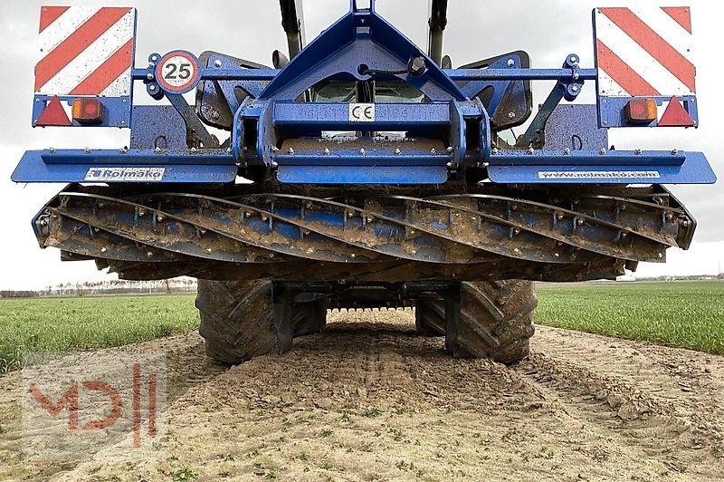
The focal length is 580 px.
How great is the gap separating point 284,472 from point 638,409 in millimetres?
2235

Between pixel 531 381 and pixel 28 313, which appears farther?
pixel 28 313

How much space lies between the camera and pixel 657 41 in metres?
2.94

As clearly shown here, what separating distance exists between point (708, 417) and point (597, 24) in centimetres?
224

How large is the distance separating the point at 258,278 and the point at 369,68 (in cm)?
120

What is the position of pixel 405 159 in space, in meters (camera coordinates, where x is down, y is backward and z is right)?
(-0.36, -2.57, 0.19)

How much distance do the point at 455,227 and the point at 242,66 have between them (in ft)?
5.99

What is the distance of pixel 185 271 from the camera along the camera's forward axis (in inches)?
113

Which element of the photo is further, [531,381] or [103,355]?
[103,355]

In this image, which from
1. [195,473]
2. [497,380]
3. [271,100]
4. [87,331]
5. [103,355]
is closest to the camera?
[195,473]

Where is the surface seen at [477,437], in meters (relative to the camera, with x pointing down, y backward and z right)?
(0.96, -2.83, 0.56)

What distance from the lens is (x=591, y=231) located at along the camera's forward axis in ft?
8.63

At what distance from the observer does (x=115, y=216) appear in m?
2.59

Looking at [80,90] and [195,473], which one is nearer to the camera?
[195,473]

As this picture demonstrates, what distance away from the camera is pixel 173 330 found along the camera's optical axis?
1023cm

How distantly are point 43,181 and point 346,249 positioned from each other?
1365 millimetres

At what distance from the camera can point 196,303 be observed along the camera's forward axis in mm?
4434

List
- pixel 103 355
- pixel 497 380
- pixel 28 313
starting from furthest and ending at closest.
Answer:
pixel 28 313, pixel 103 355, pixel 497 380

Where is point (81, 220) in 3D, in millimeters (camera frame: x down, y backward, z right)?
(-89, -2535, -1222)

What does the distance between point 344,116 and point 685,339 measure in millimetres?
6666

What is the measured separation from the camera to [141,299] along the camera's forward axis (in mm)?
36562

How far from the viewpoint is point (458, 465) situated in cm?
236

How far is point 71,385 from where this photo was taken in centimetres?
468
